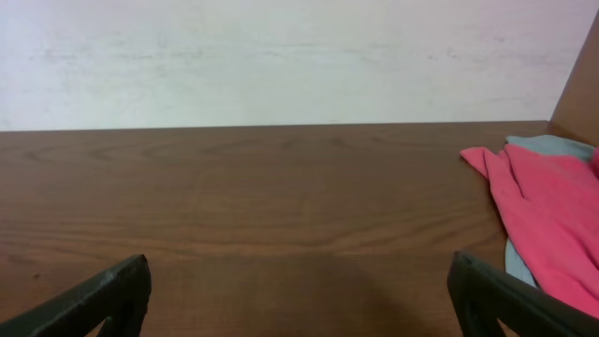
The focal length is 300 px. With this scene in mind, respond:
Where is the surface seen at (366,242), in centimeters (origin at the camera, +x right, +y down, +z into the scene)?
(7.7, 8.4, 33.6)

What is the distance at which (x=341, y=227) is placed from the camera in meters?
0.359

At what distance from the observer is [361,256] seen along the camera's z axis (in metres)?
0.319

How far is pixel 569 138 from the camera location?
0.560 meters

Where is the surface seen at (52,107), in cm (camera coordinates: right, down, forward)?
(-47.7, -11.7, 58.8)

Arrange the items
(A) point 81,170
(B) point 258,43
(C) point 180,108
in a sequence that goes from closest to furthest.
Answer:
1. (A) point 81,170
2. (B) point 258,43
3. (C) point 180,108

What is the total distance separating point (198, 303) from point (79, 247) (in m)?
0.167

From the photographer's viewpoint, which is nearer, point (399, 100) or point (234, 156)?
point (234, 156)

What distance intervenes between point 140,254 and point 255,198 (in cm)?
14.7

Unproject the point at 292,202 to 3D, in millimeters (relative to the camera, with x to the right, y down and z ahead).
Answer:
(-6, 46, 399)

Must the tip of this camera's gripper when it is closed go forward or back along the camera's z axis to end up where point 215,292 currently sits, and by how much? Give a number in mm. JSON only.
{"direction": "forward", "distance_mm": 188}

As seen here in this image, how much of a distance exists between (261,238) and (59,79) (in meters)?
0.520

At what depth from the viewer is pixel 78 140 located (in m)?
0.563

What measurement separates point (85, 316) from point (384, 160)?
46.8 centimetres

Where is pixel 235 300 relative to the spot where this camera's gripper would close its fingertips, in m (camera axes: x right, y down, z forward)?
(-0.056, 0.086, 0.181)

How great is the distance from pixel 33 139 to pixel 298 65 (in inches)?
20.53

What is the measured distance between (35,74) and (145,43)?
0.223 m

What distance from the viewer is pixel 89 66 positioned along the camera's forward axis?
21.65 inches

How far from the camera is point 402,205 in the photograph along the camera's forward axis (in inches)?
15.41

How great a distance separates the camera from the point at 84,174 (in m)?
0.462

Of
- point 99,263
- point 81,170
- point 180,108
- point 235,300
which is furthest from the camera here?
point 180,108

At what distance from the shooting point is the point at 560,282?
0.916ft

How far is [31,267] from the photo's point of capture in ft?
1.010

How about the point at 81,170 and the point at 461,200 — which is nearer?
the point at 461,200

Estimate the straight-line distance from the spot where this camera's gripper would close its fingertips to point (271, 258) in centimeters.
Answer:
23.2

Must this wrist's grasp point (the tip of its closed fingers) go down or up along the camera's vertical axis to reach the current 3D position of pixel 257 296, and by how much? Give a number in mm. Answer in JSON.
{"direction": "down", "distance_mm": 84}

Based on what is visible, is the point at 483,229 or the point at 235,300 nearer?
the point at 235,300
